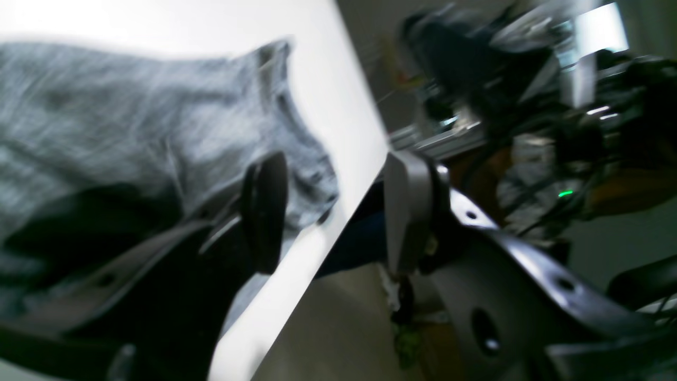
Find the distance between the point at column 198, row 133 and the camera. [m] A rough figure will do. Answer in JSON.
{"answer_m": 0.22}

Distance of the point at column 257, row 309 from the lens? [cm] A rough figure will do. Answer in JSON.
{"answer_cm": 24}

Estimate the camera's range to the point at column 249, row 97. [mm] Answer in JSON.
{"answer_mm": 286}

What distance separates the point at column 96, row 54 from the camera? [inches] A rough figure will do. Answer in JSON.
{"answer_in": 7}

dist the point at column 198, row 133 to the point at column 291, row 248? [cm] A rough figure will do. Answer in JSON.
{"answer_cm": 14}

